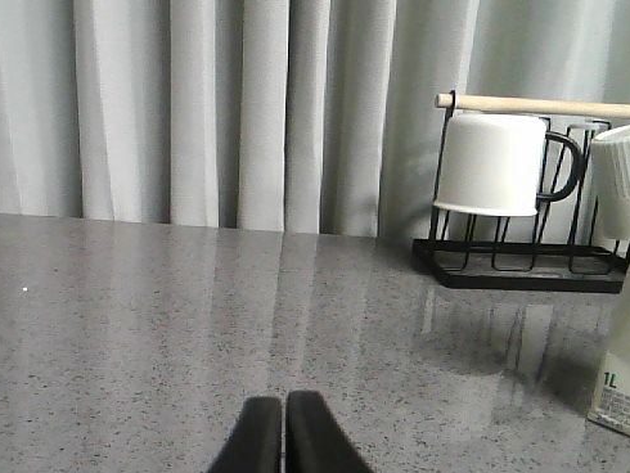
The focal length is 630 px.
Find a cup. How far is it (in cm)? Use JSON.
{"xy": [494, 151], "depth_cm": 56.4}
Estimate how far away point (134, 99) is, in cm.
73.1
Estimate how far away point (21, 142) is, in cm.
73.4
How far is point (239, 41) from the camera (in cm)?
72.4
